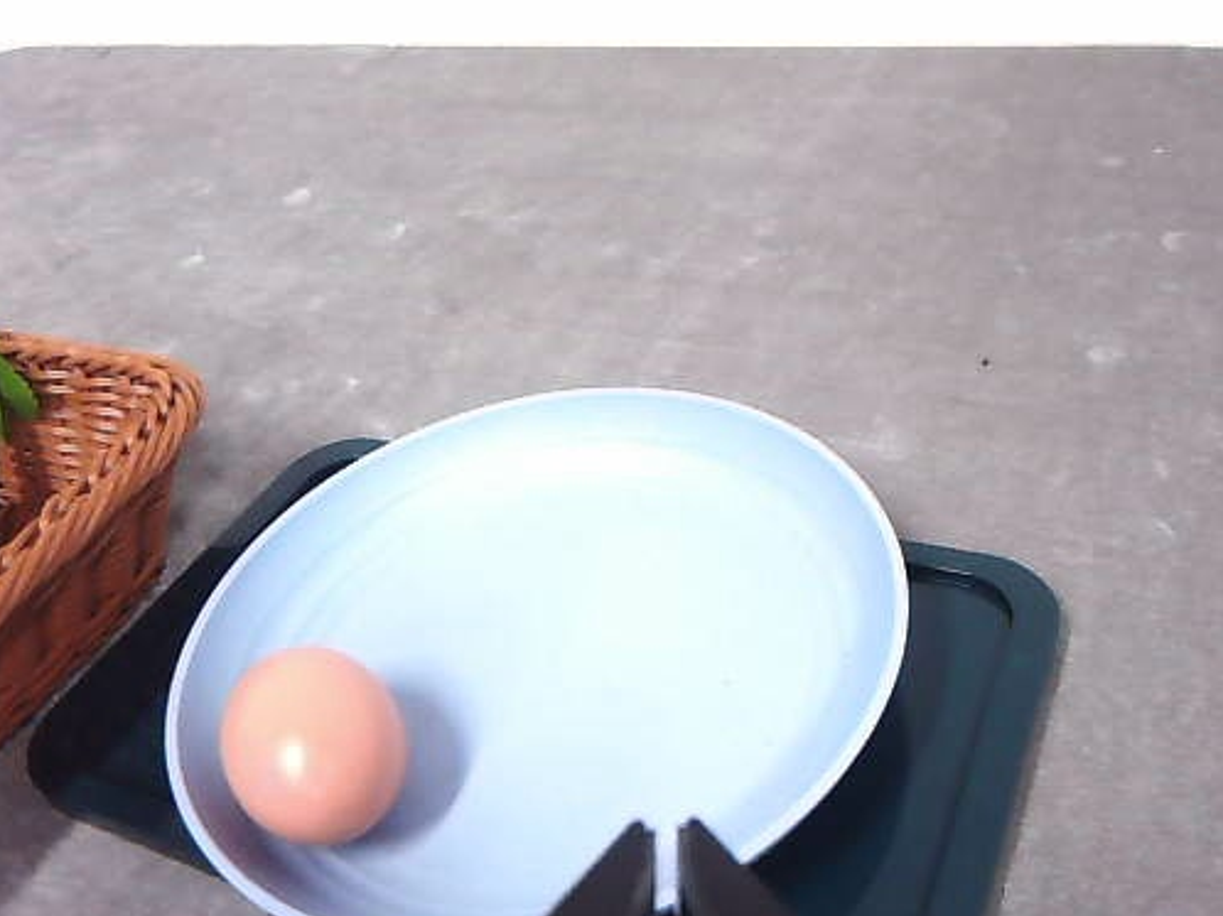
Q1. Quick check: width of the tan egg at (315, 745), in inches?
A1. around 1.7 in

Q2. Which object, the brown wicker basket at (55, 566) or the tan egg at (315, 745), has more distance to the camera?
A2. the brown wicker basket

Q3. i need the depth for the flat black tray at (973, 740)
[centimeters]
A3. around 28.2 cm

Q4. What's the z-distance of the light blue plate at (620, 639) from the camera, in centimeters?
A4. around 31.9 cm

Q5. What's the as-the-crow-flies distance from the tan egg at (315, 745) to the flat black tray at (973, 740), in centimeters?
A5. around 16.1 cm

